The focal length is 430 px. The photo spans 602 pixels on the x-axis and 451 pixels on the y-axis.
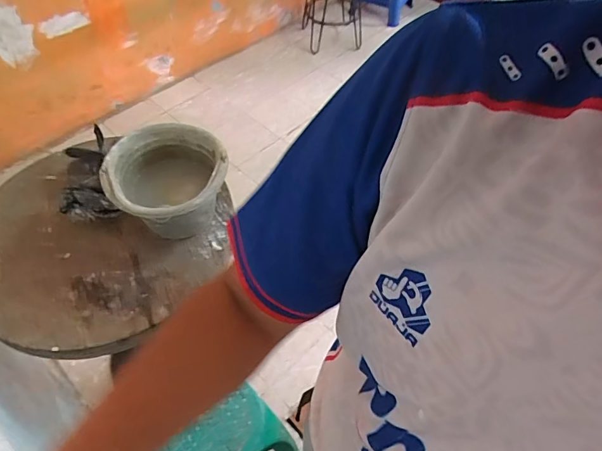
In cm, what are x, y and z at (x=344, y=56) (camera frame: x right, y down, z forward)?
(26.5, -103.3, 264.4)

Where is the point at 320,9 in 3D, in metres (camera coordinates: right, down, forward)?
(0.121, -1.313, 2.639)

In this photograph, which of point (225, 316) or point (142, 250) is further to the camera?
point (142, 250)

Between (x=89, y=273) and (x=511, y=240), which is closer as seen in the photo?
(x=511, y=240)

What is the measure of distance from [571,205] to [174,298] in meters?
0.799

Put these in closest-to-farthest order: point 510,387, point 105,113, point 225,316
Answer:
point 510,387, point 225,316, point 105,113

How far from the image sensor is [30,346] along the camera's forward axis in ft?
2.670

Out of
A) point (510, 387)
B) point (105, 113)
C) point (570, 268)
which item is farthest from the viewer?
point (105, 113)

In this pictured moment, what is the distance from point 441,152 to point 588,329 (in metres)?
0.102

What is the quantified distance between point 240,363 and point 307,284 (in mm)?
107

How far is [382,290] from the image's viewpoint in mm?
259

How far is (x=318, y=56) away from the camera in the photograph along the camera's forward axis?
2.639 meters

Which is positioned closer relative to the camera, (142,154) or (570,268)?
(570,268)

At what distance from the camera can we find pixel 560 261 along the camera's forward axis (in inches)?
7.49

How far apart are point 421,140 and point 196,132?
797 mm

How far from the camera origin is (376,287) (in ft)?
0.864

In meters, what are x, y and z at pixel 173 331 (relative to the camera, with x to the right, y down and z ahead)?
(-0.111, 0.093, 0.378)

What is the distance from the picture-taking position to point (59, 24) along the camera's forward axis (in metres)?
2.001

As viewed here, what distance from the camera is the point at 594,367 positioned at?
18.5cm

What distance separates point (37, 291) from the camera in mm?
882

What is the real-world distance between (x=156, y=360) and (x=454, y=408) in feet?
0.792

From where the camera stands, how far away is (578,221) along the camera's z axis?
0.186 meters

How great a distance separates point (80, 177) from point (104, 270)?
247 mm
